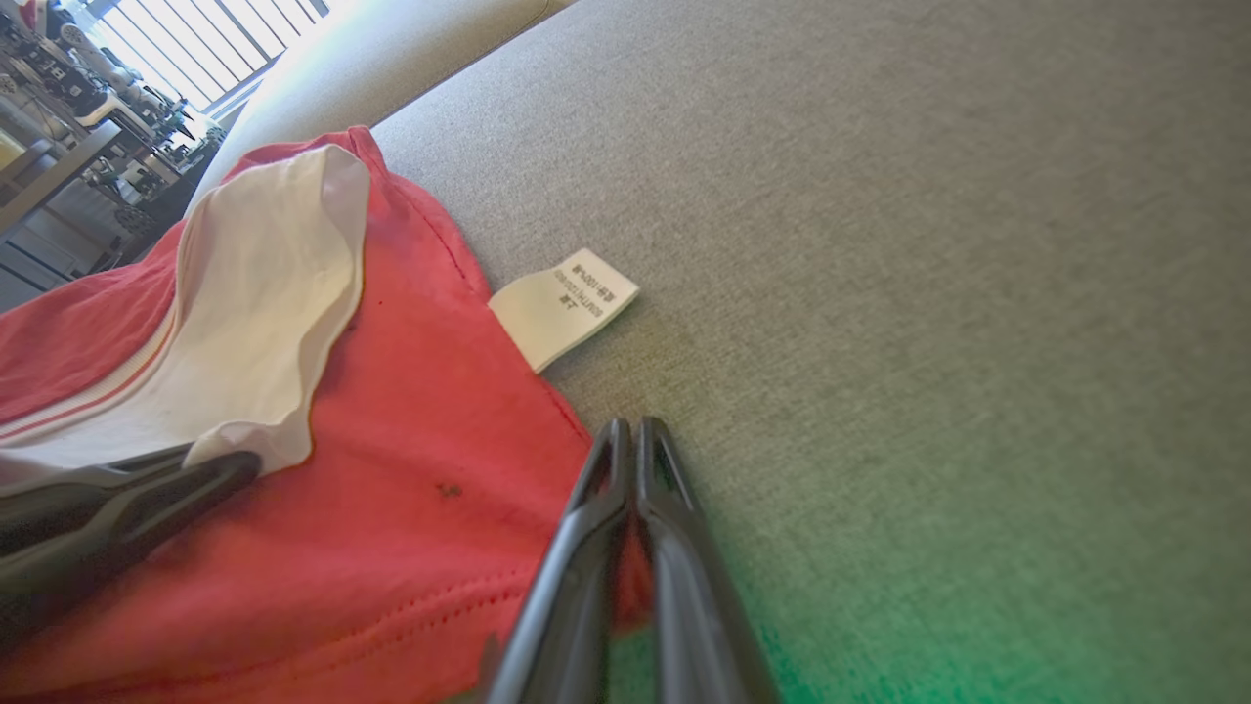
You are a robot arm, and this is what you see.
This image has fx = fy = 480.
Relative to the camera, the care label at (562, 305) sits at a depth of 4.7 inches.
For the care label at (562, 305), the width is 1.2 inches.
